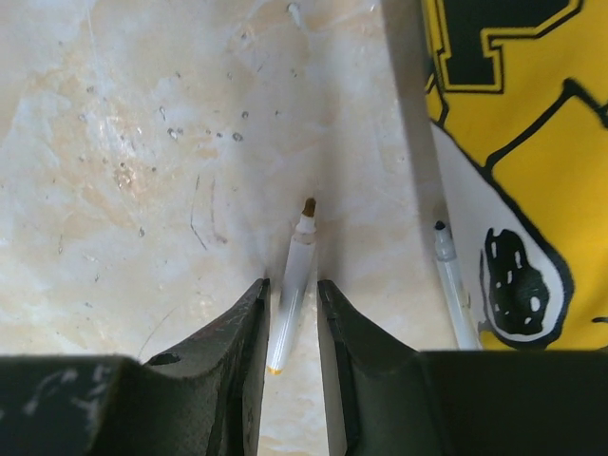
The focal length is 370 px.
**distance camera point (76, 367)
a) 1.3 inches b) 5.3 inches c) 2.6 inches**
a

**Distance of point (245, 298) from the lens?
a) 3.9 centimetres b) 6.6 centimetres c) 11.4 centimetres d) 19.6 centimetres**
c

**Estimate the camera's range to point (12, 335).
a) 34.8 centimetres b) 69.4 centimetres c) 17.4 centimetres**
c

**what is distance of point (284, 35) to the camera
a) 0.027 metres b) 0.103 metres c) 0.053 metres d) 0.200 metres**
b

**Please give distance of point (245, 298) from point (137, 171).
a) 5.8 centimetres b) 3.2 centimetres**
a

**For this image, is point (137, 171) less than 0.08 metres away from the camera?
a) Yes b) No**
b

